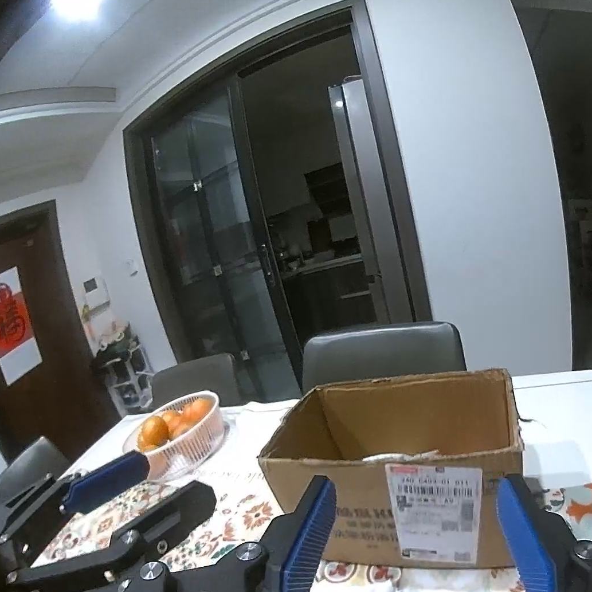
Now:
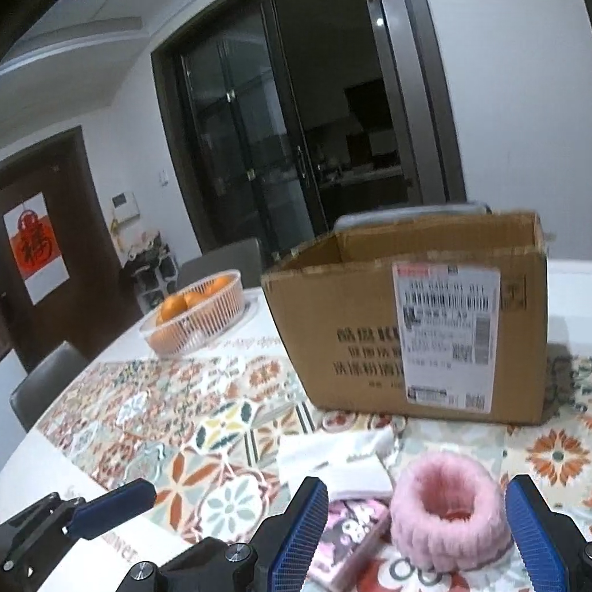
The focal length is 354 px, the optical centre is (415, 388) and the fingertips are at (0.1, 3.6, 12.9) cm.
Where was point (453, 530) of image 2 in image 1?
out of view
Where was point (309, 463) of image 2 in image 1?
out of view
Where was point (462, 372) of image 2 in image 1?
[450, 538]
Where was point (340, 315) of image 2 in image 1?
[337, 497]
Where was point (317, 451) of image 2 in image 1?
out of view
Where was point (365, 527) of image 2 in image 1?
out of view
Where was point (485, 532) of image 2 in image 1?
out of view
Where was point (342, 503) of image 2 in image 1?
out of view
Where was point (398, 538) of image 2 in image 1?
out of view
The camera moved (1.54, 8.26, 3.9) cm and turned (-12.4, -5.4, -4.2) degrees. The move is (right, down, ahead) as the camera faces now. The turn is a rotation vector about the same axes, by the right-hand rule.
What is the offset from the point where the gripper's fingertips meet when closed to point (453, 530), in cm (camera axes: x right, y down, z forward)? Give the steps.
Same point in image 1: out of view, so can't triangulate
Depth by eye ≈ 18.3 cm
Right of the camera ≈ 2.1 cm
Down from the camera ≈ 7.8 cm
Offset = (right, down, depth) − fingertips = (2.1, 7.8, 18.3) − (0.1, 3.6, 12.9) = (2.0, 4.2, 5.4) cm
Between the fingers? no
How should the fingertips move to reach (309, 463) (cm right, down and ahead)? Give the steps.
Same point in image 1: out of view, so can't triangulate
Depth by eye ≈ 29.6 cm
Right of the camera ≈ -9.3 cm
Down from the camera ≈ 6.6 cm
Offset = (right, down, depth) − fingertips = (-9.3, 6.6, 29.6) − (0.1, 3.6, 12.9) = (-9.4, 3.0, 16.7) cm
Between the fingers? no
